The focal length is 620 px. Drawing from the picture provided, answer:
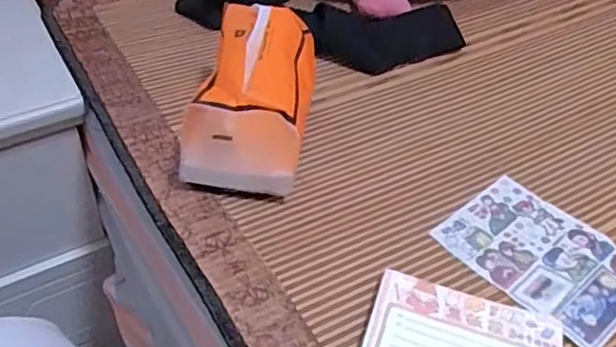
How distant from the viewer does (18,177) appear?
23.83 inches

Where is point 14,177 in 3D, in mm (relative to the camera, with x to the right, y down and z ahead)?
(-290, 3, 603)

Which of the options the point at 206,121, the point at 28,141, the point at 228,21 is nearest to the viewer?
the point at 206,121

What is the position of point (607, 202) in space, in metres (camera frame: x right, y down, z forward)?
(0.251, 0.024, 0.536)

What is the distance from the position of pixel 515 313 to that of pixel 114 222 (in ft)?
1.36

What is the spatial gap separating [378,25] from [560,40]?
213mm

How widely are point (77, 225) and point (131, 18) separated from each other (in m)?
0.24

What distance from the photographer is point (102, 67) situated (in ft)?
1.98

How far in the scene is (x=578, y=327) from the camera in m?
0.43

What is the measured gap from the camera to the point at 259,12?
1.647 feet

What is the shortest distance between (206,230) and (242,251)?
0.04 metres

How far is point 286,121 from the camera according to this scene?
0.45 m

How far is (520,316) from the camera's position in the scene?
42.0 cm

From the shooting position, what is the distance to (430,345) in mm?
400

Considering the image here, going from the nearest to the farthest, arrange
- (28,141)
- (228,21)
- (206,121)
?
(206,121), (228,21), (28,141)

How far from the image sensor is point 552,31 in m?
0.71

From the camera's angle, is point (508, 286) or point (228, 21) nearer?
point (508, 286)

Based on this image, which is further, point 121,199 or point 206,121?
point 121,199

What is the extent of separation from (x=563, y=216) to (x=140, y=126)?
361 mm

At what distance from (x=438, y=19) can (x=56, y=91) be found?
0.39 m

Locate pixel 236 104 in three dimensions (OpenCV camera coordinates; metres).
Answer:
(-0.051, -0.050, 0.441)

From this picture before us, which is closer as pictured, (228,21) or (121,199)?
(228,21)

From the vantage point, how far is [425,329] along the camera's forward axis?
40.8cm
